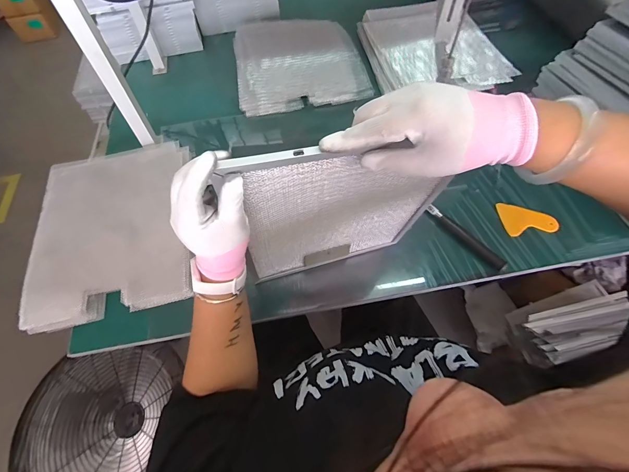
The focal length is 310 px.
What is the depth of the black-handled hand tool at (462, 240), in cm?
59.0
